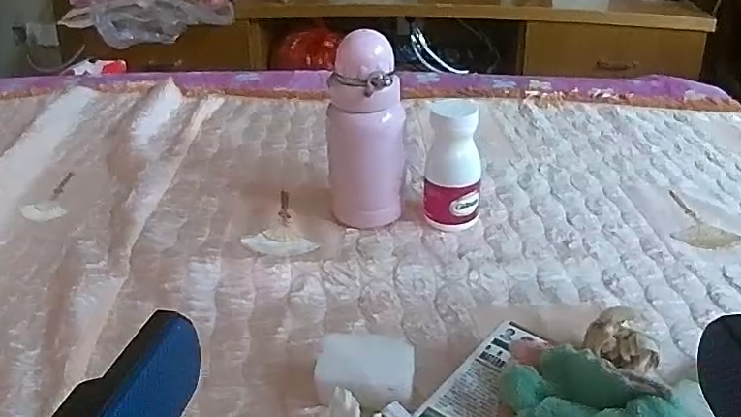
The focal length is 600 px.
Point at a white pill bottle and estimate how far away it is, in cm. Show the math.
Position in the image: (453, 167)
Edge pixels: (448, 229), (458, 101)
Size in the image = sqrt((458 - 448)**2 + (229 - 101)**2) = 128 px
Physical size ~ 11.1 cm
Depth = focal length * physical size / size in the image = 600 * 11.1 / 128 = 52.0 cm
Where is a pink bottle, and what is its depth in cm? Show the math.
Position in the image: (368, 131)
Edge pixels: (366, 29), (366, 229)
Size in the image = 229 - 29 = 200 px
Physical size ~ 17.3 cm
Depth = focal length * physical size / size in the image = 600 * 17.3 / 200 = 51.9 cm
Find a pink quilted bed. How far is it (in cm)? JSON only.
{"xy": [652, 204], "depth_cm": 57.3}
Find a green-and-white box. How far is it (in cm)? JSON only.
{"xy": [482, 393], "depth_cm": 32.7}
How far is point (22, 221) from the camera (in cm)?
49.4
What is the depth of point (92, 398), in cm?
7.6
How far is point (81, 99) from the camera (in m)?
0.751
